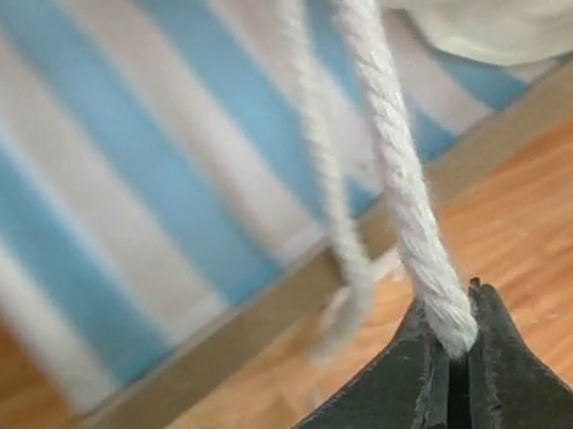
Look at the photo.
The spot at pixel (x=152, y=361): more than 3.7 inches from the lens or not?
Yes
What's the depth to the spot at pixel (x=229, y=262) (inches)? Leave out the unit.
9.4
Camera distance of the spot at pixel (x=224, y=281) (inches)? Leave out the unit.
9.3
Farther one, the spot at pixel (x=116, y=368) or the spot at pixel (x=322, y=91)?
spot at pixel (x=322, y=91)
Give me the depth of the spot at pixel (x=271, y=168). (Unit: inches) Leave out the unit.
9.8
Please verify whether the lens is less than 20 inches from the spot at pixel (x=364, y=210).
Yes
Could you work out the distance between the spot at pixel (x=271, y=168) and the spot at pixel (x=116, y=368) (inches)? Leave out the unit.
3.0
